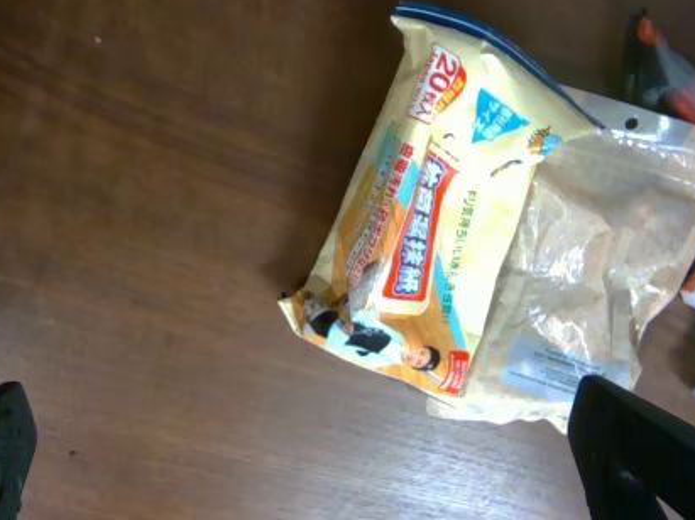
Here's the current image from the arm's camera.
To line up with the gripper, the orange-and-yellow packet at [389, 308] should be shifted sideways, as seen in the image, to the left.
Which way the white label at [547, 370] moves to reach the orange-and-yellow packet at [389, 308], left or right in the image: left.
